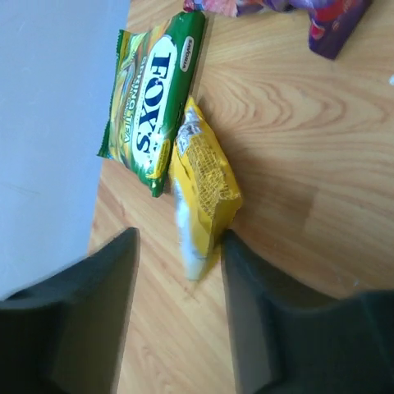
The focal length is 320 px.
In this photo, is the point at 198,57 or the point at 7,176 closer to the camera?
the point at 198,57

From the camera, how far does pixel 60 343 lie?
6.2cm

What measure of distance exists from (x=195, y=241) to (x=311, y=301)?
8.7cm

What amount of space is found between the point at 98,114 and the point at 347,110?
0.398 m

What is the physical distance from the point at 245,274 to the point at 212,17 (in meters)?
0.203

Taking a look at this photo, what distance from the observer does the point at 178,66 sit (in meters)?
0.227

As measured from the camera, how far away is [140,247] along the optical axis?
0.301 metres

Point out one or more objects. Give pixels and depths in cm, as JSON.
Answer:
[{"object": "green packet", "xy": [150, 98], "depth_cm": 24.4}, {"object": "yellow bar wrapper", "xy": [204, 176], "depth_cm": 16.4}]

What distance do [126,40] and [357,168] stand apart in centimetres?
28.9

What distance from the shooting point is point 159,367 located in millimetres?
251

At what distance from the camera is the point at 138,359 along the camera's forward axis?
28.5 centimetres

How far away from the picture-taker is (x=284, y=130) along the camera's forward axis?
0.162 m

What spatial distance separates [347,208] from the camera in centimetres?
13.0

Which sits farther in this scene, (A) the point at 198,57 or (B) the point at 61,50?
(B) the point at 61,50

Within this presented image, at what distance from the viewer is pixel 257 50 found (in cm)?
18.4

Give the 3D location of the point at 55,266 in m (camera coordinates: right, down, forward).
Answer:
(-0.226, 0.111, 0.505)

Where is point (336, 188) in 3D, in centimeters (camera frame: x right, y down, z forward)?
(5.8, -0.4, 13.4)

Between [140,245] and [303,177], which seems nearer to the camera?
[303,177]
